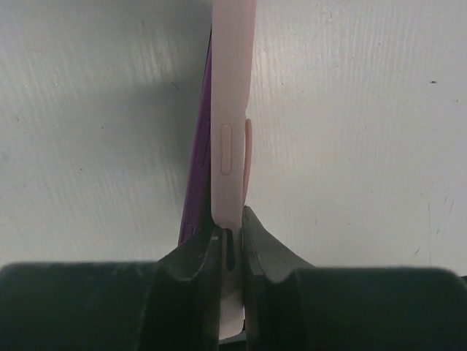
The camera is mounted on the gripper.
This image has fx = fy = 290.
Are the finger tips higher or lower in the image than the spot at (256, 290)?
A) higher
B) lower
A)
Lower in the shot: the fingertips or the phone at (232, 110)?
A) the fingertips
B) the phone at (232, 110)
A)
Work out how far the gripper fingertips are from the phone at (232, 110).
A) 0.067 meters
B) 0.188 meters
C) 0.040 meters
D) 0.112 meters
A)
